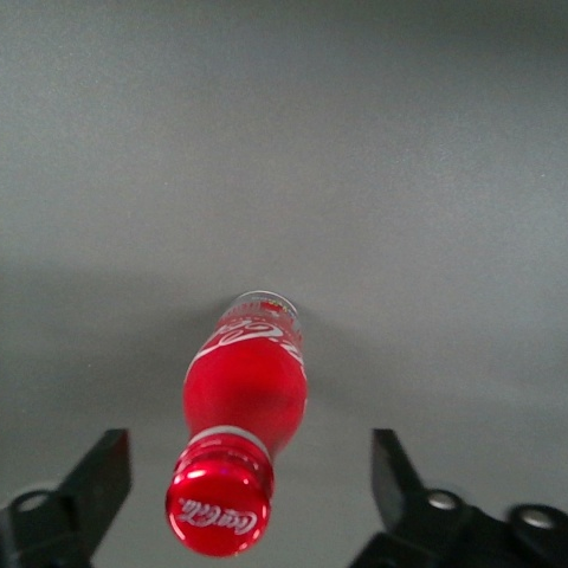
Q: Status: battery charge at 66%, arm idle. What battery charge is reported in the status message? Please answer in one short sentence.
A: The reported battery charge is 66%.
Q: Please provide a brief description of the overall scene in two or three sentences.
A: A red Coca-Cola bottle with white lettering stands on a plain grey surface, viewed from above. Two black gripper fingers are visible at the lower left and lower right edges of the photo. The surface is otherwise clear, with soft shadows around the bottle.
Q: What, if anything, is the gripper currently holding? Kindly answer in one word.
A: Nothing
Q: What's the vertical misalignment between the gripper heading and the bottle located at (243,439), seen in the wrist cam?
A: Up by 1.2 cm.
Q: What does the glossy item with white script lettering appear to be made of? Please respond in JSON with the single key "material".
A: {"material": "metal"}
